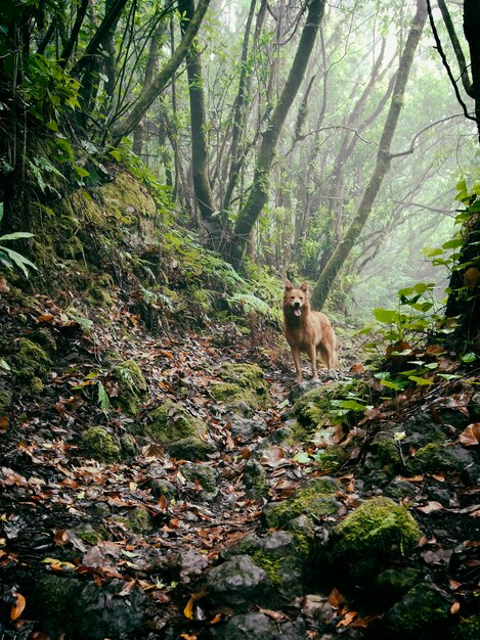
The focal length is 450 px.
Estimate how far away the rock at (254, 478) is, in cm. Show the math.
Opposite edges: (252, 457), (256, 498)
Actual span ≈ 37.2 cm
Apparent span = √((256 - 252)² + (498 - 457)²) = 41 px
Depth = focal length · actual span / apparent span = 450 · 37.2 / 41 = 408.3 cm
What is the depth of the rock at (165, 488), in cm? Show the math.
Opposite edges: (151, 488), (176, 488)
Actual span ≈ 21.6 cm
Apparent span = 176 - 151 = 25 px
Depth = focal length · actual span / apparent span = 450 · 21.6 / 25 = 388.8 cm
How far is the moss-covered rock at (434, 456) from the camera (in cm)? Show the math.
Opposite edges: (406, 464), (458, 459)
Actual span ≈ 34.9 cm
Apparent span = √((458 - 406)² + (464 - 459)²) = 52 px
Depth = focal length · actual span / apparent span = 450 · 34.9 / 52 = 302.0 cm
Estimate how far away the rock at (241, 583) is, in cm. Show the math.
Opposite edges: (204, 581), (269, 581)
Actual span ≈ 35.0 cm
Apparent span = 269 - 204 = 65 px
Depth = focal length · actual span / apparent span = 450 · 35.0 / 65 = 242.3 cm
